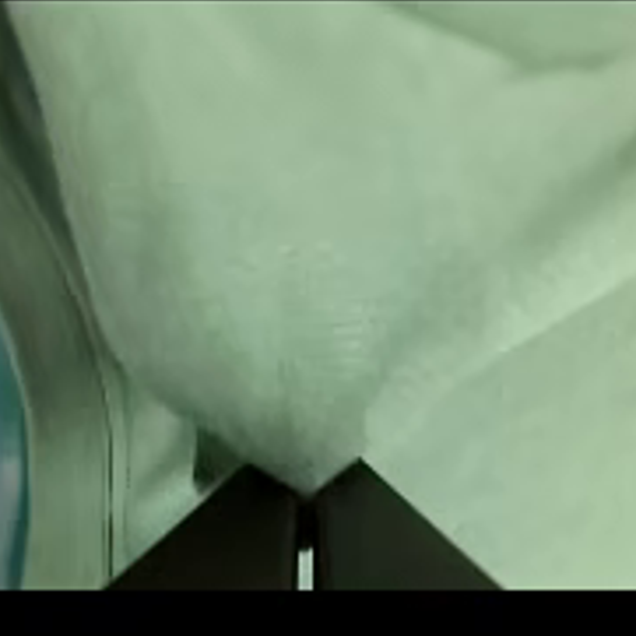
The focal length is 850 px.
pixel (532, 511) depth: 293 mm
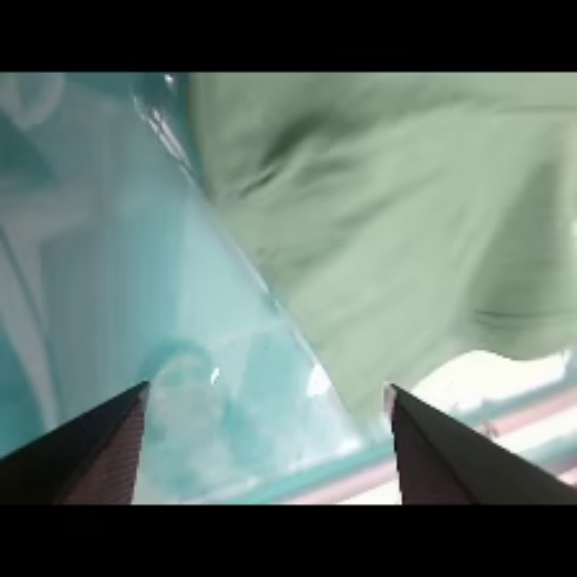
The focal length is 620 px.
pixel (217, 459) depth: 343 mm
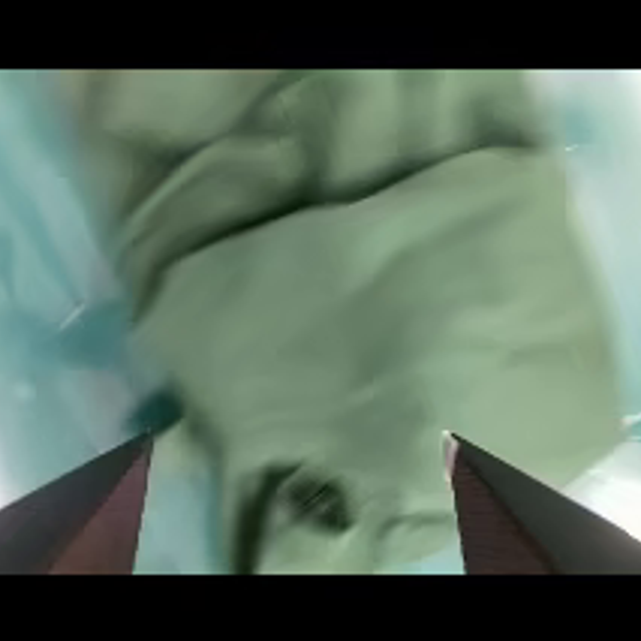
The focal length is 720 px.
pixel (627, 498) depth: 491 mm
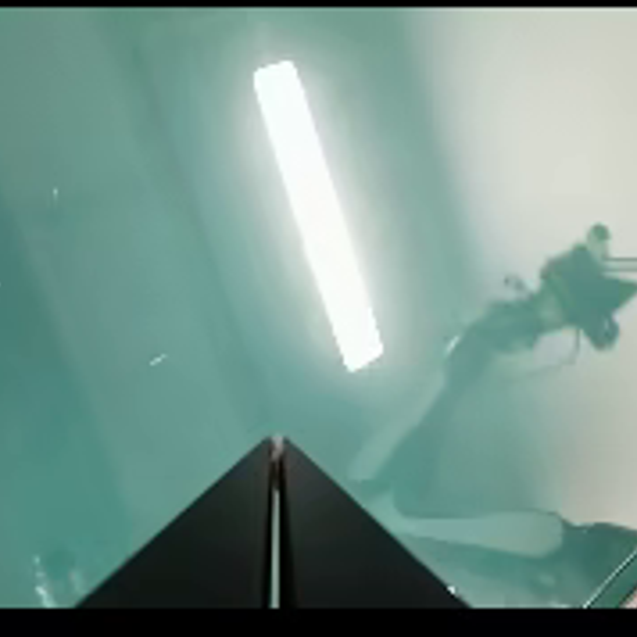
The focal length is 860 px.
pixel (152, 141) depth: 425 mm
